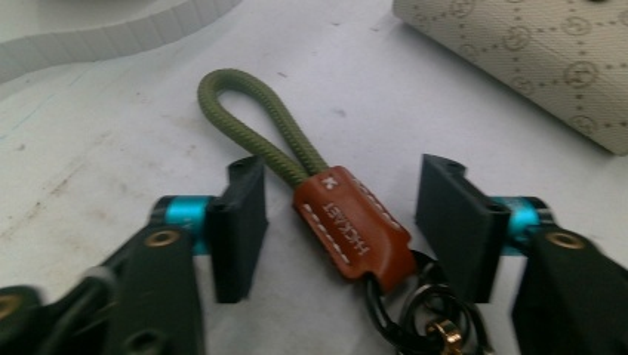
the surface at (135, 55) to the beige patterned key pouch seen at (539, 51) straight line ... 167mm.
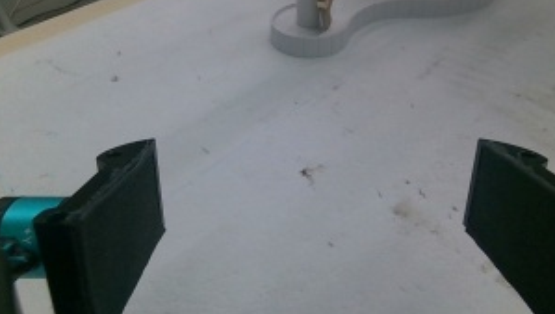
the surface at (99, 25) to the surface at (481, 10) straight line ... 314mm.
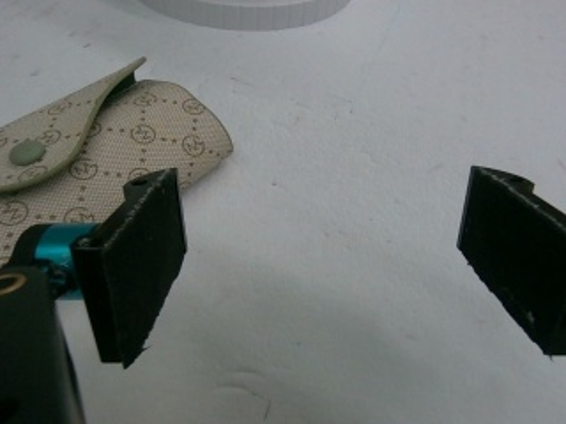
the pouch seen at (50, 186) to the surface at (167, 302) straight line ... 52mm.
